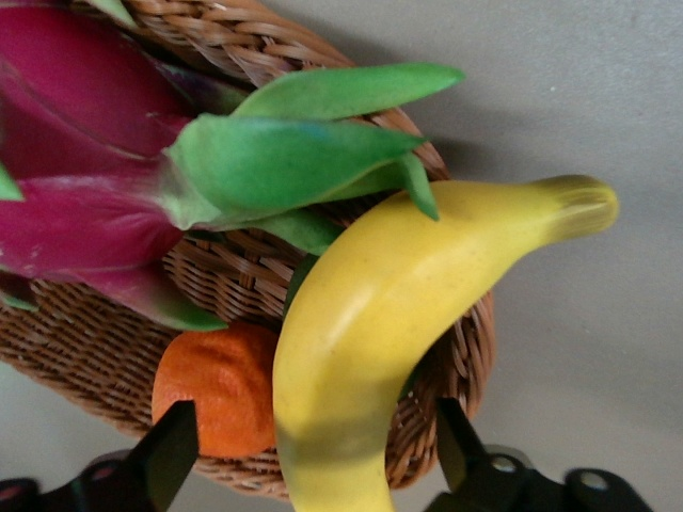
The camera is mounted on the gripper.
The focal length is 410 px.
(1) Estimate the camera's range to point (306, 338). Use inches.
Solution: 4.6in.
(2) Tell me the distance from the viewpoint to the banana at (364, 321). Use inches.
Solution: 4.3in.
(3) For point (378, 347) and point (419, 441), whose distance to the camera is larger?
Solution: Point (419, 441).
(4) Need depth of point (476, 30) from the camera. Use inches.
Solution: 6.5in.
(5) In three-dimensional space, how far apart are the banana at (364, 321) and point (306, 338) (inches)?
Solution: 0.7in.
